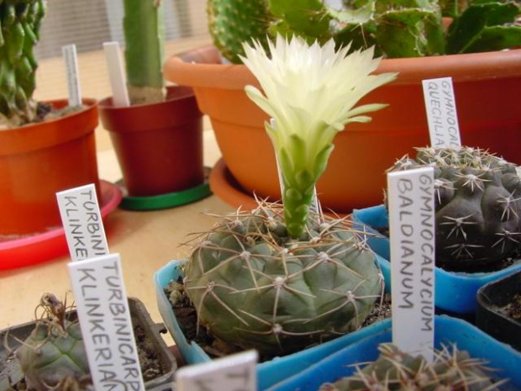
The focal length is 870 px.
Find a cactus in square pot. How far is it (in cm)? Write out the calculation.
Pixel: (292, 240)
Endpoints: (266, 356), (322, 45)
Size in the image = sqrt((322 - 266)^2 + (356 - 45)^2) = 316 px
Actual size: about 12.0 cm
Depth = focal length * actual size / size in the image = 870 * 12.0 / 316 = 33.0 cm
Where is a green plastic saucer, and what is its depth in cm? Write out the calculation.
Pixel: (165, 198)
Endpoints: (119, 204), (210, 190)
Size in the image = sqrt((210 - 119)^2 + (204 - 190)^2) = 92 px
Actual size: about 6.7 cm
Depth = focal length * actual size / size in the image = 870 * 6.7 / 92 = 63.4 cm
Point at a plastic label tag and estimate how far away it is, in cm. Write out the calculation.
Pixel: (413, 260)
Endpoints: (411, 171), (414, 352)
Size in the image = sqrt((414 - 411)^2 + (352 - 171)^2) = 181 px
Actual size: about 6.5 cm
Depth = focal length * actual size / size in the image = 870 * 6.5 / 181 = 31.2 cm
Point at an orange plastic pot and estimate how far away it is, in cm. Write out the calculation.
Pixel: (157, 143)
Endpoints: (140, 104), (179, 191)
Size in the image = sqrt((179 - 140)^2 + (191 - 104)^2) = 95 px
Actual size: about 7.0 cm
Depth = focal length * actual size / size in the image = 870 * 7.0 / 95 = 64.1 cm
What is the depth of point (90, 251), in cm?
34.4
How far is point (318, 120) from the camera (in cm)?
32.2
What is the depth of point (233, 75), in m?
0.49
